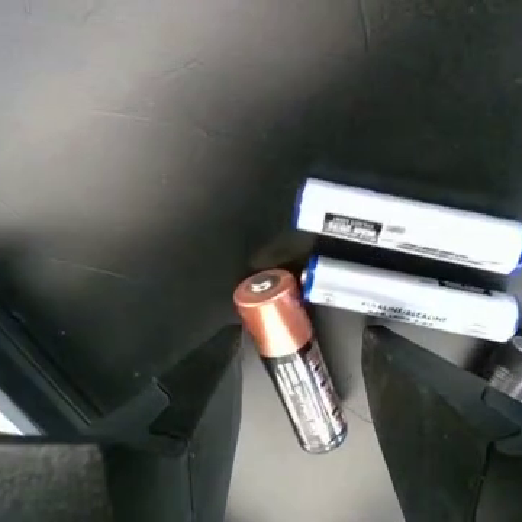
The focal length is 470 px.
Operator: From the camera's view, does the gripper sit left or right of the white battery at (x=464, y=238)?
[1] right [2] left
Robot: [2]
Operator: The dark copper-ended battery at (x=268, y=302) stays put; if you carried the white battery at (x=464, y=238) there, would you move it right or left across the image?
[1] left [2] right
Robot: [1]
